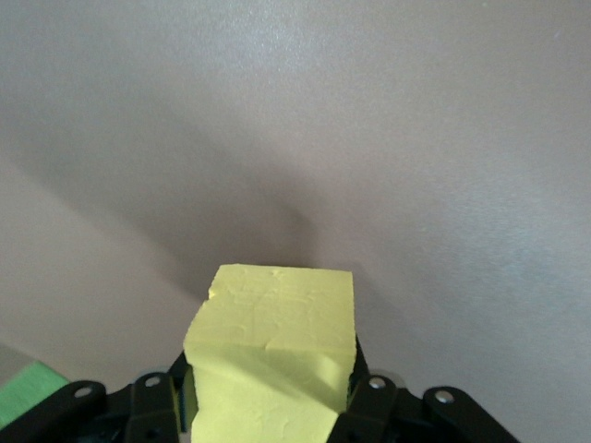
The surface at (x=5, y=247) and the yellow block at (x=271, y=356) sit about 21.5 cm from each other.
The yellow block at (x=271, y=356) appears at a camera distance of 12.1 cm.
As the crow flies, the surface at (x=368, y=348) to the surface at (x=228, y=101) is 16.8 cm.
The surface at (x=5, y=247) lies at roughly 23.2 cm from the camera.
